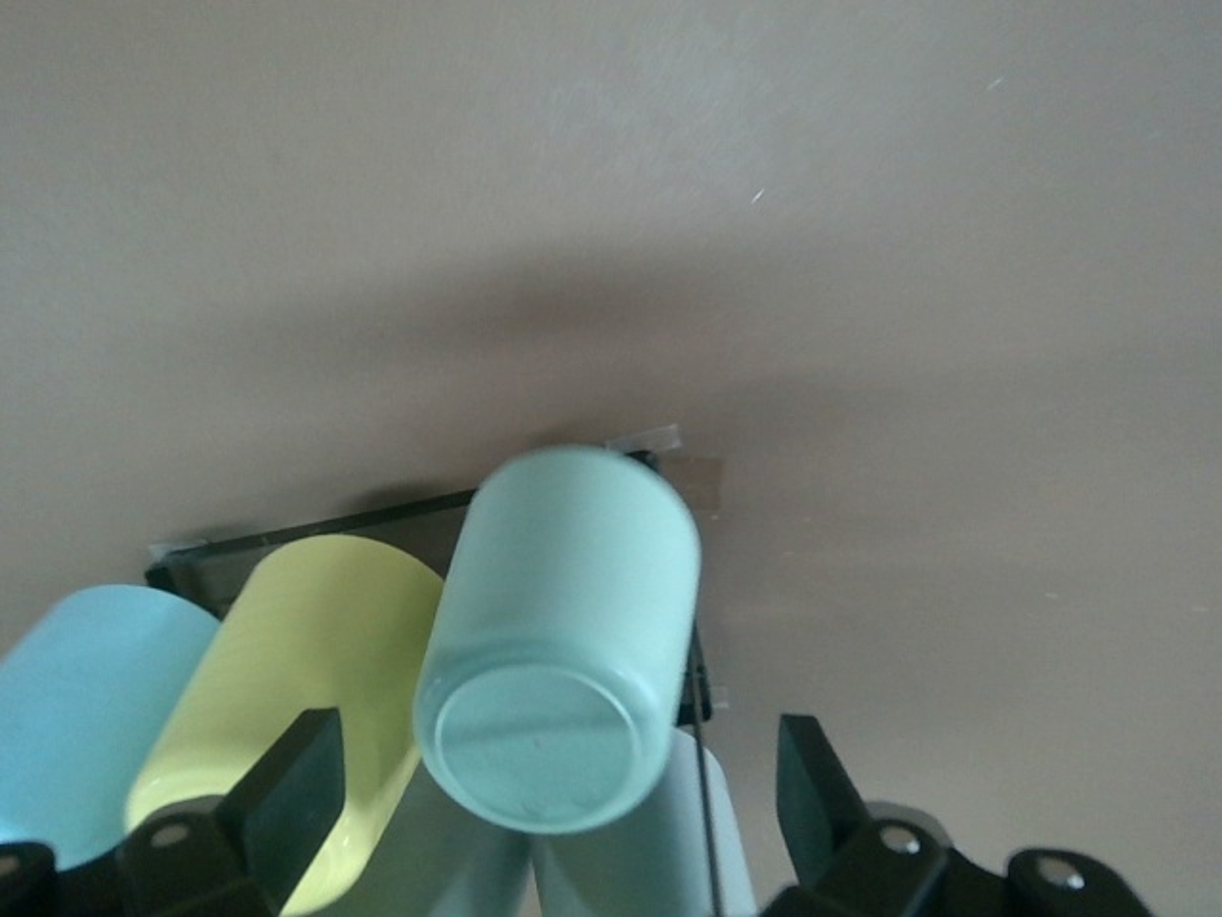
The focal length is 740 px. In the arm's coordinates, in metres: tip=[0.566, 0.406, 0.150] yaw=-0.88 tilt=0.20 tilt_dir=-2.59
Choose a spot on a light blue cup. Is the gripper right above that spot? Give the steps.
Light blue cup: pixel (562, 631)
Going straight down, the gripper lands at: (568, 722)
Offset right in the picture ≈ -0.001 m
Offset up in the picture ≈ 0.020 m
Picture right, in the arm's axes = (cos(yaw), sin(yaw)) = (cos(-0.88), sin(-0.88)) = (0.637, -0.771)
Picture up, in the arm's axes = (-sin(yaw), cos(yaw)) = (0.771, 0.637)
Move = offset right × picture right + offset up × picture up = -0.001 × (0.637, -0.771) + 0.020 × (0.771, 0.637) = (0.015, 0.014) m
New position = tip + move = (0.566, 0.406) + (0.015, 0.014) = (0.581, 0.420) m
Length of the move = √(0.015² + 0.014²) = 0.021 m
Lined up (within 0.02 m)? 0.021 ≥ 0.02, so no
